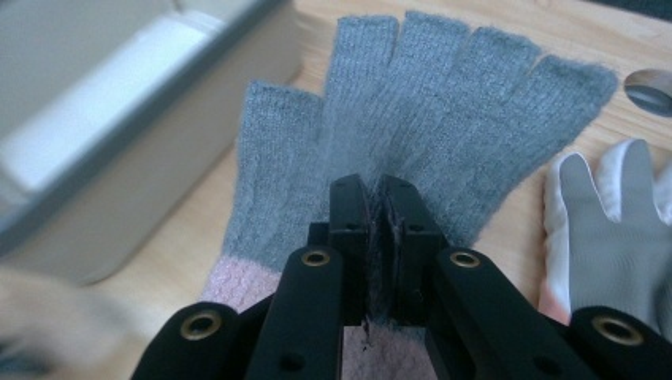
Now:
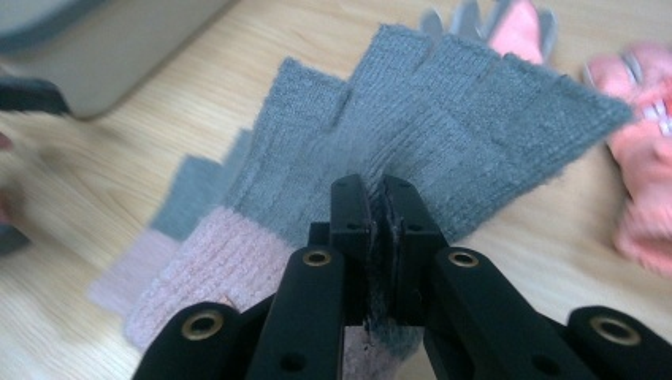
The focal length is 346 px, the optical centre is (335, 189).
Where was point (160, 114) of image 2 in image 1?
[182, 286]
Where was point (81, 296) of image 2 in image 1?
out of view
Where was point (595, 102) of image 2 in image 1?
moved
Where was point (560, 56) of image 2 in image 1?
out of view
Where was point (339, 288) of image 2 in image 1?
on the gripper
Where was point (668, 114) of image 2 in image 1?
out of view
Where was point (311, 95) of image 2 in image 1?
moved
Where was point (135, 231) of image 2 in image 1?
out of view
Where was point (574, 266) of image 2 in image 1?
out of view
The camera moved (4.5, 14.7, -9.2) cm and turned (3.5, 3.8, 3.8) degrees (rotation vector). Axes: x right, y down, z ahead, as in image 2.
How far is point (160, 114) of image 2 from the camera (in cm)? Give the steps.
Same point in image 1: (182, 286)
Lens distortion: small
Corrected for the turn = (182, 286) rotated by (-3.5, -3.8, -3.8) degrees = (158, 324)
Shift in y = 324 - 114 = 210 px
Pixels from centre = 324 - 189 = 135 px
Depth = (focal length * move down - pixels from centre * move ahead) / shift = (346 * 14.7 - 135 * (-9.2)) / 210 = (5086.2 - (-1242)) / 210 = 6328.2 / 210 = 30.1 cm
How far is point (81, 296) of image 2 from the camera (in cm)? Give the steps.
Same point in image 1: out of view, so can't triangulate
Depth by eye ~ 21.8 cm
